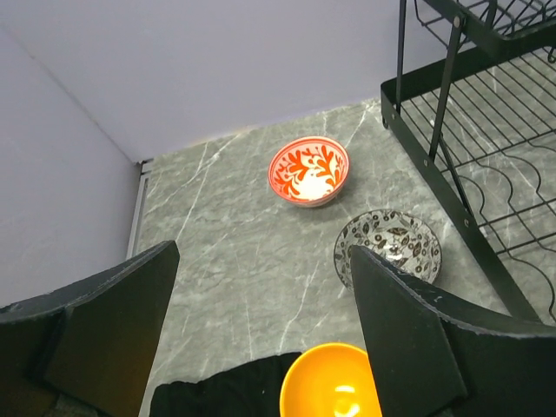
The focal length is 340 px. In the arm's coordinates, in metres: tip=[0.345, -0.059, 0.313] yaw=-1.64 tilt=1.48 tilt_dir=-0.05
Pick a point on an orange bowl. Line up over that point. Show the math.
Orange bowl: at (335, 382)
Where the gripper would land: (333, 362)
Gap right in the image ~ -0.001 m
Gap up in the image ~ -0.017 m
Image right, in the arm's axes = (cos(yaw), sin(yaw)) = (cos(-1.64), sin(-1.64)) = (-0.069, -0.998)
Image up, in the arm's axes = (-sin(yaw), cos(yaw)) = (0.998, -0.069)
Move = gap right * image right + gap up * image up = -0.001 * (-0.069, -0.998) + (-0.017) * (0.998, -0.069) = (-0.017, 0.002) m
Goal = tip + move = (0.345, -0.059) + (-0.017, 0.002) = (0.328, -0.057) m
Length of the move = sqrt((-0.017)**2 + 0.002**2) = 0.017 m
Lined up before the move (within 0.02 m)? 0.017 < 0.02, so yes
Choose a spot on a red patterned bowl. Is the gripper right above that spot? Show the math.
Red patterned bowl: at (308, 171)
Where the gripper would land: (333, 362)
Gap right in the image ~ -0.017 m
Gap up in the image ~ 0.275 m
Image right, in the arm's axes = (cos(yaw), sin(yaw)) = (cos(-1.64), sin(-1.64)) = (-0.069, -0.998)
Image up, in the arm's axes = (-sin(yaw), cos(yaw)) = (0.998, -0.069)
Move = gap right * image right + gap up * image up = -0.017 * (-0.069, -0.998) + 0.275 * (0.998, -0.069) = (0.276, -0.002) m
Goal = tip + move = (0.345, -0.059) + (0.276, -0.002) = (0.621, -0.061) m
Length of the move = sqrt(0.276**2 + (-0.002)**2) = 0.276 m
Lined up (within 0.02 m)? 0.276 >= 0.02, so no
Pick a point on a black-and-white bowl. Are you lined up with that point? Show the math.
Black-and-white bowl: at (389, 248)
Where the gripper would land: (333, 362)
Gap right in the image ~ 0.079 m
Gap up in the image ~ 0.135 m
Image right, in the arm's axes = (cos(yaw), sin(yaw)) = (cos(-1.64), sin(-1.64)) = (-0.069, -0.998)
Image up, in the arm's axes = (-sin(yaw), cos(yaw)) = (0.998, -0.069)
Move = gap right * image right + gap up * image up = 0.079 * (-0.069, -0.998) + 0.135 * (0.998, -0.069) = (0.129, -0.088) m
Goal = tip + move = (0.345, -0.059) + (0.129, -0.088) = (0.474, -0.147) m
Length of the move = sqrt(0.129**2 + (-0.088)**2) = 0.156 m
Lined up (within 0.02 m)? 0.156 >= 0.02, so no
